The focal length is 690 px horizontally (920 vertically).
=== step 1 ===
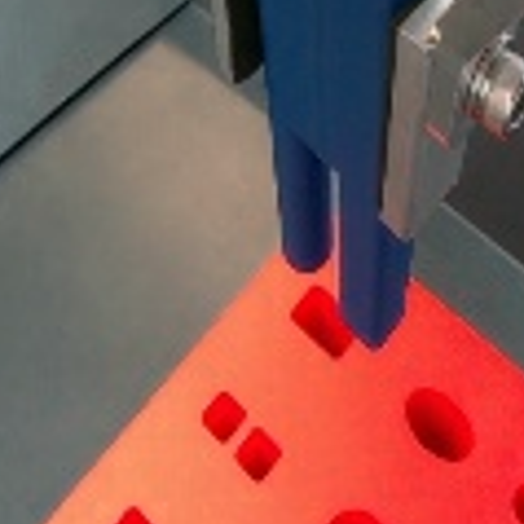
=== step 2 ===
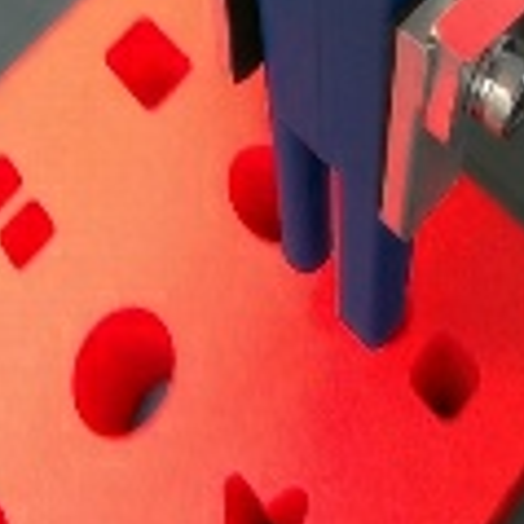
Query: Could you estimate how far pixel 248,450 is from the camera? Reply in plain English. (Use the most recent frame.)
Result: Pixel 248,450 appears at a camera distance of 21.2 cm.
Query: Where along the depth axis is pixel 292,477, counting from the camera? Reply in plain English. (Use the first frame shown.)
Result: The estimated depth of pixel 292,477 from the camera is 34.3 cm.
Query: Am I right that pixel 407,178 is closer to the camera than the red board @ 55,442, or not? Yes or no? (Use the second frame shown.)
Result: yes
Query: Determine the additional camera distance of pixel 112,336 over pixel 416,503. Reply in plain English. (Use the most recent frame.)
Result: The distance from the camera to pixel 112,336 minus the distance to pixel 416,503 comes out to 5.0 cm.
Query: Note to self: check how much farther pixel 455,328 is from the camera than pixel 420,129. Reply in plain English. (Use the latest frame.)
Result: The range offset of pixel 455,328 beyond pixel 420,129 is 9.5 cm.
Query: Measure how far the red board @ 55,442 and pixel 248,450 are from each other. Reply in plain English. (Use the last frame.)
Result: From the red board @ 55,442 to pixel 248,450 it is 6.5 cm.
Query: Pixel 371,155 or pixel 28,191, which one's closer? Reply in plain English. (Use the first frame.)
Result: Of pixel 28,191 and pixel 371,155, nearest the camera position is pixel 371,155.
